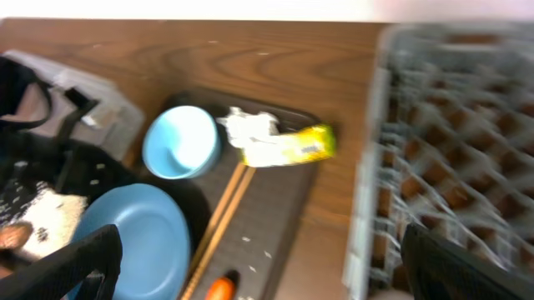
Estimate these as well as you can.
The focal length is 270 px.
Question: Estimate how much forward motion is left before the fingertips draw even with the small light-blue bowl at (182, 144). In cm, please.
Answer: 35.7 cm

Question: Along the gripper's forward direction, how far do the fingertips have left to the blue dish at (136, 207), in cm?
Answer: 28.6 cm

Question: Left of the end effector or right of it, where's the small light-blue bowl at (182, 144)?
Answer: Left

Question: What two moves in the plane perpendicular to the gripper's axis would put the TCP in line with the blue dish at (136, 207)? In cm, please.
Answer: 21.0 cm to the left, 19.8 cm down

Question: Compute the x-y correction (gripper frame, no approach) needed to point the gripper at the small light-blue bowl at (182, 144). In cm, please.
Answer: 14.5 cm to the left, 11.7 cm down

